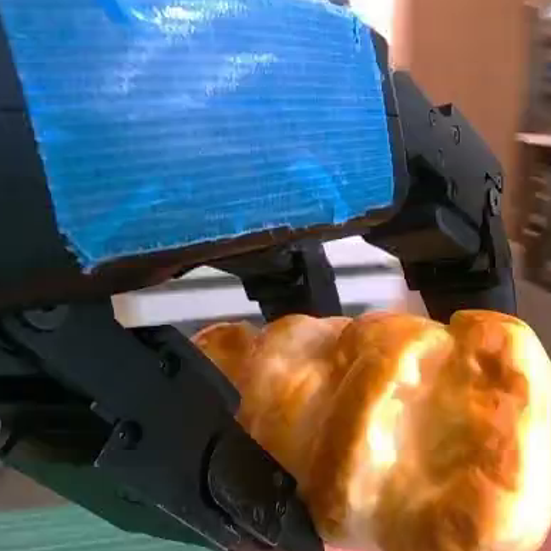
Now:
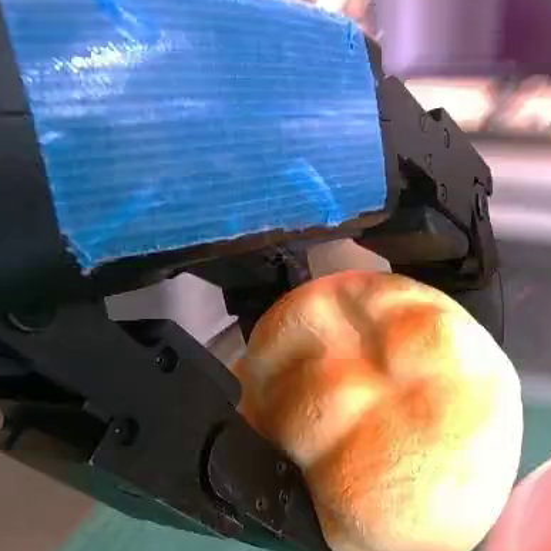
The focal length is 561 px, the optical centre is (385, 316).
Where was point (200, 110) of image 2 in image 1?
on the gripper
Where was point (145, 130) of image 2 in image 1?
on the gripper
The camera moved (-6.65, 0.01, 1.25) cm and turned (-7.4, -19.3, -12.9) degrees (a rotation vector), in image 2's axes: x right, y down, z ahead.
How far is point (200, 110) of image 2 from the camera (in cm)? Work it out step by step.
Match in image 1: it moves with the camera, so can't triangulate
Depth ≈ 6.1 cm
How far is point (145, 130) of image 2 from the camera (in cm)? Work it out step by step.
Match in image 1: it moves with the camera, so can't triangulate
Depth ≈ 5.7 cm
